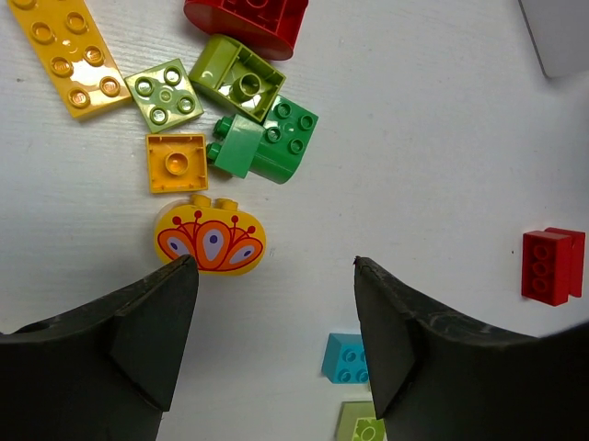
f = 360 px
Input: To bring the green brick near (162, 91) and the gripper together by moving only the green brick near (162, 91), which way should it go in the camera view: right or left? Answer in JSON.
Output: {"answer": "right"}
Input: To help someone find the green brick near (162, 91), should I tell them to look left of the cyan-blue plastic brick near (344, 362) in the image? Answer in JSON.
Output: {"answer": "yes"}
